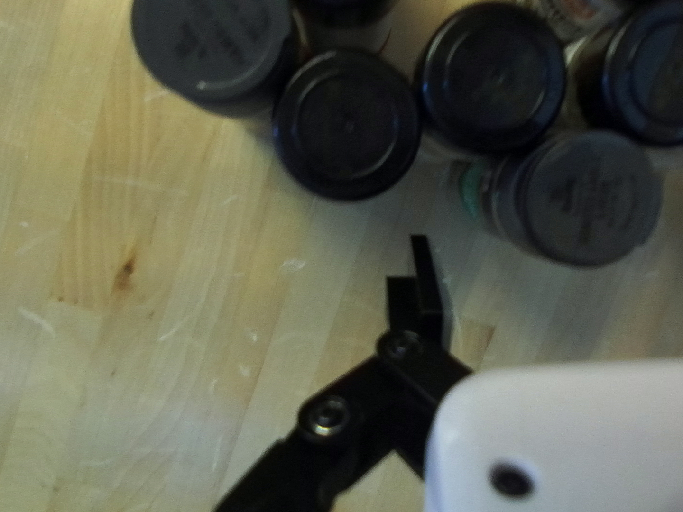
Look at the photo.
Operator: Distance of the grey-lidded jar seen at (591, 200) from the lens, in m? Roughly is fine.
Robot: I'd estimate 0.14 m.
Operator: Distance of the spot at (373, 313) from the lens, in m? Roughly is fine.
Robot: I'd estimate 0.27 m.
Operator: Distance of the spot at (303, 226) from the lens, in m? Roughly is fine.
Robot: I'd estimate 0.26 m.
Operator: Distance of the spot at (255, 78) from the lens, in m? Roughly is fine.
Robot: I'd estimate 0.14 m.
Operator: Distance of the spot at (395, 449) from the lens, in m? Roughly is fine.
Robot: I'd estimate 0.11 m.
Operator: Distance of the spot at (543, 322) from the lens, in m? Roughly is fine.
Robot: I'd estimate 0.27 m.
